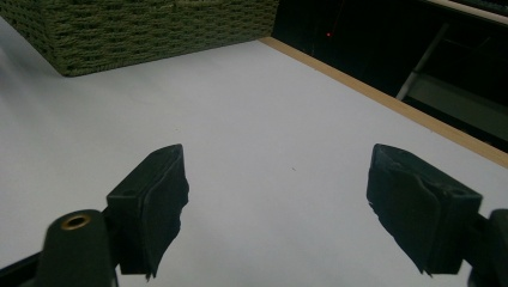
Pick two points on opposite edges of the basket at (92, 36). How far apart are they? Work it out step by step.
Physical size ≈ 33.3 cm
Opposite edges: (25, 38), (255, 38)
Size in the image = 255 - 25 = 230 px
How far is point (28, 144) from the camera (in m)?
0.209
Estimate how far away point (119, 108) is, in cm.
26.5
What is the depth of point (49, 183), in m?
0.186
